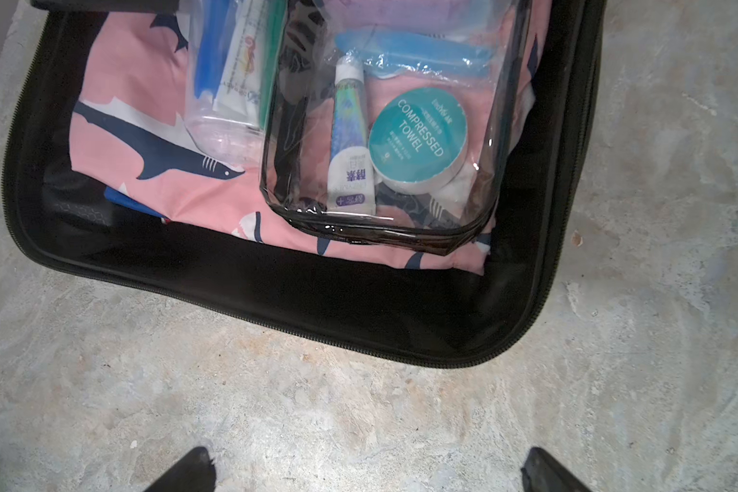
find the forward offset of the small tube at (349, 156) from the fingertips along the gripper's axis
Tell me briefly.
The small tube at (349, 156): 17.0 cm.
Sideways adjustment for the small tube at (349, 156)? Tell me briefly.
About 0.5 cm left.
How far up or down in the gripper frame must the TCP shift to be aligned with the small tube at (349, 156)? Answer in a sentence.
That's 6.0 cm up, gripper frame.
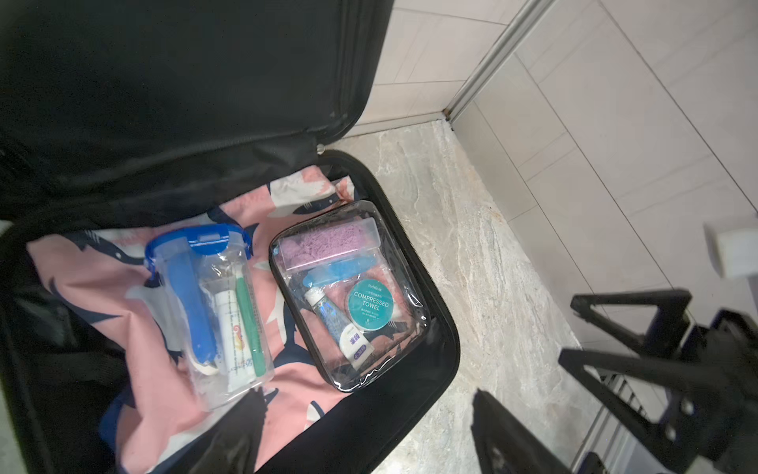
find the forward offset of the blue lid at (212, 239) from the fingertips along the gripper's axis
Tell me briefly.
The blue lid at (212, 239): 16.9 cm.
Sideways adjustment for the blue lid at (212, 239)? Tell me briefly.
About 14.4 cm left.
